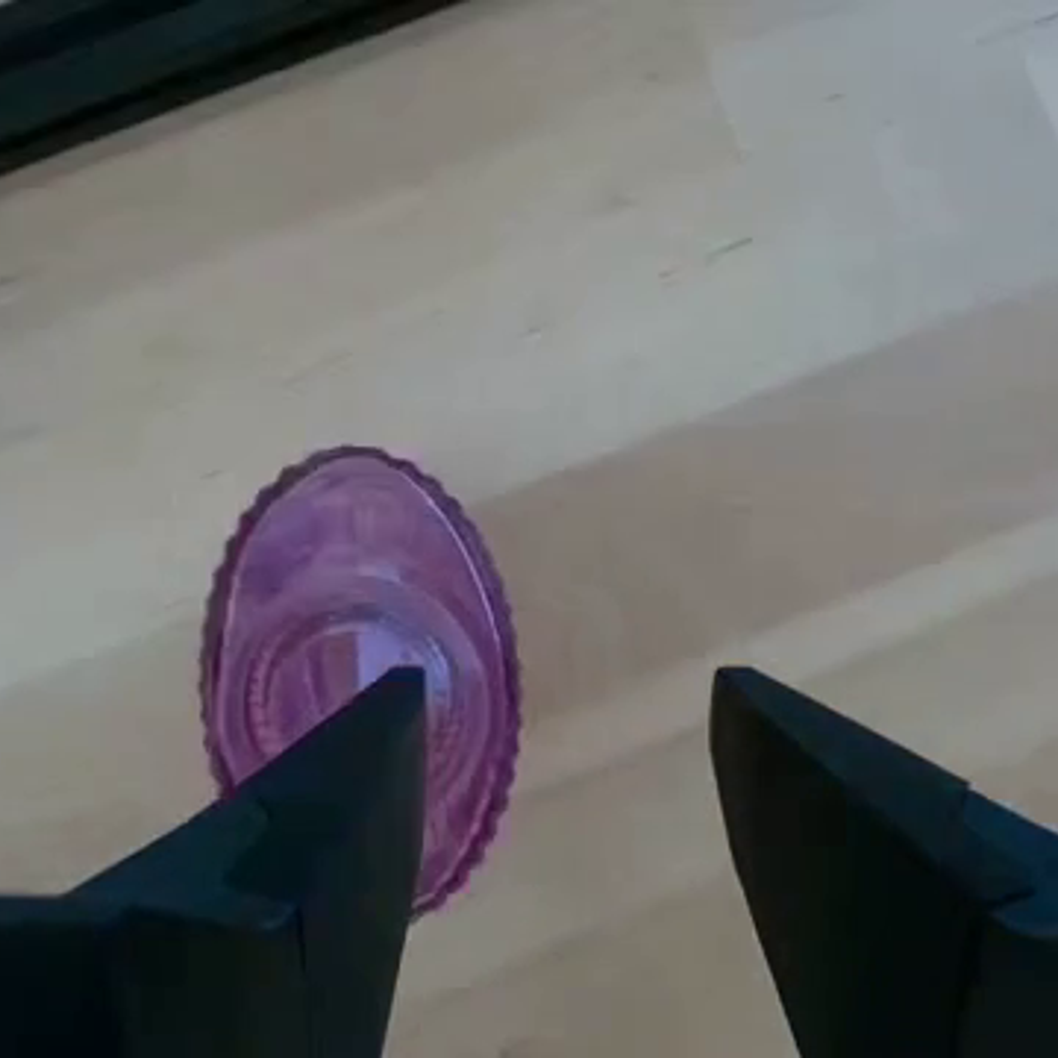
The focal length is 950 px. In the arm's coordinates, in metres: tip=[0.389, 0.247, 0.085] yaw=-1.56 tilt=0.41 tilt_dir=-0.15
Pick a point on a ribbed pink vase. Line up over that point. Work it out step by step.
Ribbed pink vase: pixel (357, 592)
Going straight down, the gripper lands at: (500, 652)
Gap right in the picture ≈ -0.025 m
Gap up in the picture ≈ 0.013 m
Picture right, in the arm's axes = (cos(yaw), sin(yaw)) = (cos(-1.56), sin(-1.56)) = (0.011, -1.000)
Picture up, in the arm's axes = (-sin(yaw), cos(yaw)) = (1.000, 0.011)
Move = gap right × picture right + gap up × picture up = -0.025 × (0.011, -1.000) + 0.013 × (1.000, 0.011) = (0.013, 0.025) m
Goal = tip + move = (0.389, 0.247) + (0.013, 0.025) = (0.402, 0.272) m
Distance to move = √(0.013² + 0.025²) = 0.028 m
Lined up before moving (within 0.02 m)? 0.028 ≥ 0.02, so no
